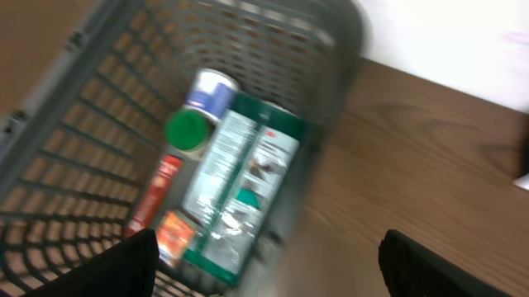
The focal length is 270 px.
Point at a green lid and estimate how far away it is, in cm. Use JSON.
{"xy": [186, 128], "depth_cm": 43.6}
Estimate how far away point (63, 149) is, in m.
0.32
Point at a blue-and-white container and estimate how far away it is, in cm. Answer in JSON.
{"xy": [213, 91], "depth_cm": 46.5}
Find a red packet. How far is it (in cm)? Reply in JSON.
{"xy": [175, 234], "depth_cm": 42.7}
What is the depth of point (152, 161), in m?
0.49
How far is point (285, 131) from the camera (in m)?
0.47
